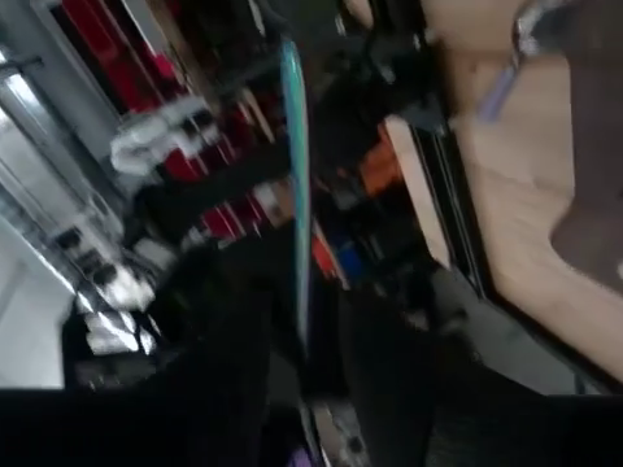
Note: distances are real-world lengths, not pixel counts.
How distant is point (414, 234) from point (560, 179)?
2.588 m

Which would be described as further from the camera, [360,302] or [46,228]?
[46,228]

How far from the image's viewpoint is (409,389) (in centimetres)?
6.6

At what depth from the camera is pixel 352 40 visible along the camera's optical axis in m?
0.558

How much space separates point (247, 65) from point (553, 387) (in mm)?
2752

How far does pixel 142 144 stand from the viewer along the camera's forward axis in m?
2.287

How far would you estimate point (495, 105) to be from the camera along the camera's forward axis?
0.440 metres

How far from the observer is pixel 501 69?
15.79 inches

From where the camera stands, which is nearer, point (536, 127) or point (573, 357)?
point (536, 127)

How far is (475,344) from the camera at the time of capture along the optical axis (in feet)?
12.150

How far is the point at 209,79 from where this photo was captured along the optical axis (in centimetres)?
222.3

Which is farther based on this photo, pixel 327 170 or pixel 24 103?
pixel 24 103

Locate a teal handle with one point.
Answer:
[301, 195]

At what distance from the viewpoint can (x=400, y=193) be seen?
9.706ft

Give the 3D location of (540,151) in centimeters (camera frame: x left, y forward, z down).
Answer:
(-21.6, 41.9, -7.8)

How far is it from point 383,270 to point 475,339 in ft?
4.014

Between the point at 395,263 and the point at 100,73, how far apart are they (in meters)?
2.978

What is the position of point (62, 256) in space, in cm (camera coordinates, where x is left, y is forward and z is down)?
(263.4, 421.2, 24.0)
